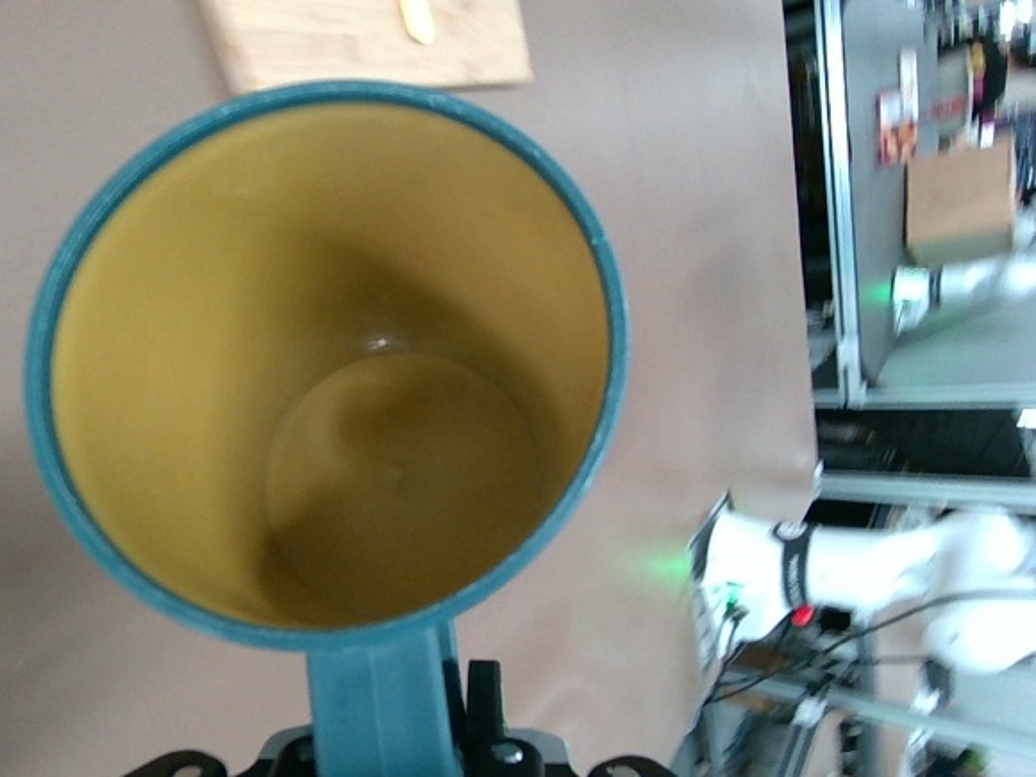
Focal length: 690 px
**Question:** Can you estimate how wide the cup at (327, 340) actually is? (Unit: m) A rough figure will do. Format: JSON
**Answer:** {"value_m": 0.07}

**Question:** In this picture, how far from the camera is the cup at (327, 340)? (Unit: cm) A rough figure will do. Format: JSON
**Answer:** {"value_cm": 15}

